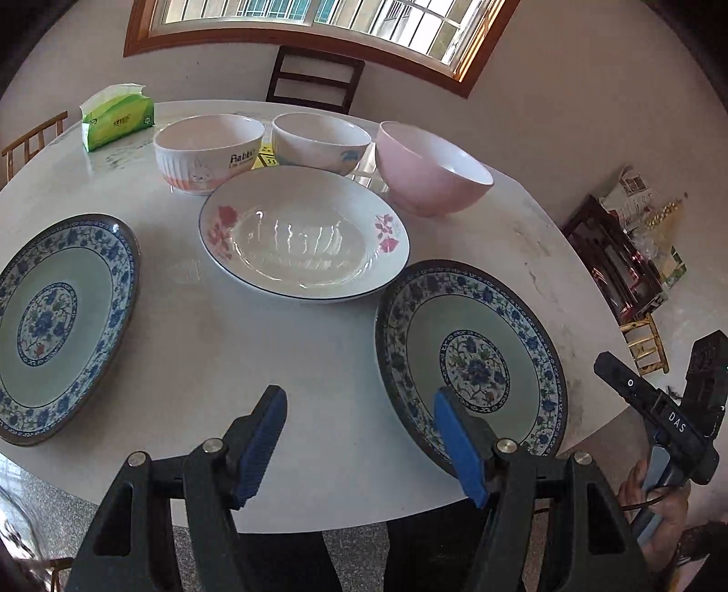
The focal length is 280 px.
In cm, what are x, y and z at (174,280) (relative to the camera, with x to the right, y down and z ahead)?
(-13.5, -2.5, 17.0)

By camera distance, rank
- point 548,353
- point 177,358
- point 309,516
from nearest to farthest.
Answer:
point 309,516
point 177,358
point 548,353

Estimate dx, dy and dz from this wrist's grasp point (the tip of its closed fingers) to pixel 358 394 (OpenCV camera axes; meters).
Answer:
(0.000, 0.015, 0.039)

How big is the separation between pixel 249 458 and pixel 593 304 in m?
0.60

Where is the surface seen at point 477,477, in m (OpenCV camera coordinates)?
(0.034, 0.046, 0.064)

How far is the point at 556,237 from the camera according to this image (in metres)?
0.53

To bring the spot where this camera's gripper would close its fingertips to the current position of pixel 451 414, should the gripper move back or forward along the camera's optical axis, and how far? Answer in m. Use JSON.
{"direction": "back", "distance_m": 0.040}

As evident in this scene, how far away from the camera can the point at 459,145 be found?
3.787 feet

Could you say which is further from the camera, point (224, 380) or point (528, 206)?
point (528, 206)

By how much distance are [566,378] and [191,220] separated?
0.42m

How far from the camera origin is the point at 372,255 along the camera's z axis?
24.2 centimetres

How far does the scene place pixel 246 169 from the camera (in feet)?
0.74

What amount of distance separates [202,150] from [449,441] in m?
0.26

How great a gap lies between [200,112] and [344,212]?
0.42 meters

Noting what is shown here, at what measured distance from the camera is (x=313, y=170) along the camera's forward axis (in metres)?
0.25

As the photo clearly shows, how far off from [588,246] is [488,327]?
2.40 m

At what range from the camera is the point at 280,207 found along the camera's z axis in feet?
0.81

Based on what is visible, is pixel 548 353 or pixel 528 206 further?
pixel 528 206

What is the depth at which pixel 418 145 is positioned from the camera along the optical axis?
324 mm

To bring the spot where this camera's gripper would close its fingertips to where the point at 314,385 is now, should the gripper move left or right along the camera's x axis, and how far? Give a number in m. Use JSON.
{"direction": "left", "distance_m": 0.027}

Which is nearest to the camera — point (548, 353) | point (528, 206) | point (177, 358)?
point (177, 358)

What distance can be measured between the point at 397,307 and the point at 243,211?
15.7cm

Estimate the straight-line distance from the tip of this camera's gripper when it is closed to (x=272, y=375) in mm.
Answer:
58

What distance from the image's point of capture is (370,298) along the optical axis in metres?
0.22

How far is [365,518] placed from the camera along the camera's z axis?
125 mm

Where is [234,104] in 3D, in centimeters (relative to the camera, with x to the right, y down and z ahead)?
(-26.7, -44.8, 42.7)

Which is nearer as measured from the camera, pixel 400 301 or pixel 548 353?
pixel 400 301
